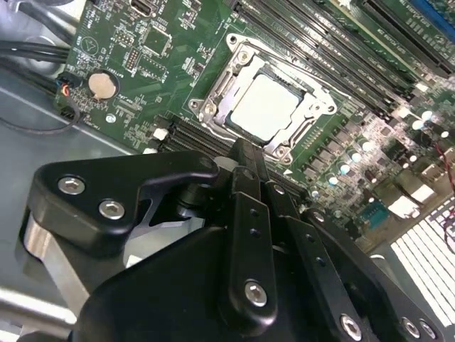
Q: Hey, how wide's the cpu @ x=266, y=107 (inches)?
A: 1.7
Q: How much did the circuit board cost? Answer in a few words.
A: Can't tell from the photo.
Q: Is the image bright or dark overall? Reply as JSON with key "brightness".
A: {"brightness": "bright"}
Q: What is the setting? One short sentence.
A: A gripper is held over a green circuit board in a metal chassis.
